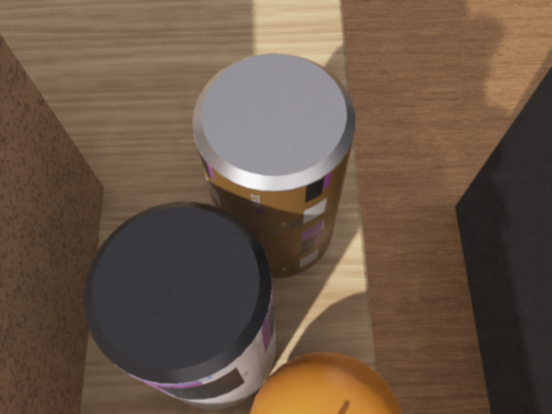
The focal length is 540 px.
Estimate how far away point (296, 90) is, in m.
0.221
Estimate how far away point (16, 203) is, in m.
0.225
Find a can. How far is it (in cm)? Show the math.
Location: (185, 304)
Edges: (147, 383), (231, 215)
Size in pixels = sqrt((231 - 147)^2 + (383 - 215)^2) = 188 px
True size: about 6.4 cm
Distance = focal length * true size / size in pixels = 540 * 6.4 / 188 = 18.4 cm
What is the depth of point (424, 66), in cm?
129.2
